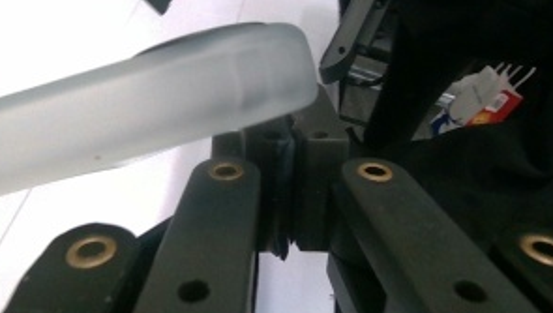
Q: farther from camera: pixel column 252, row 227 or pixel column 415, row 167?
A: pixel column 415, row 167
Q: Depth of pixel column 291, row 137 from the viewer? I need it in centimetres.
A: 9.3
Q: Is distance camera to pixel column 475, row 177 smaller than 70cm?
A: Yes
Q: What's nearer the camera in this picture, pixel column 210, row 21 or pixel column 171, row 109?
A: pixel column 171, row 109
Q: Tell me how far into the scene pixel column 428, row 238 sits, measured from the camera. I need it in centimetres.
A: 6.6
Q: Taking depth into account, what's the distance between pixel column 475, row 177 and pixel column 428, row 238? I need it in centimetres.
A: 32.4
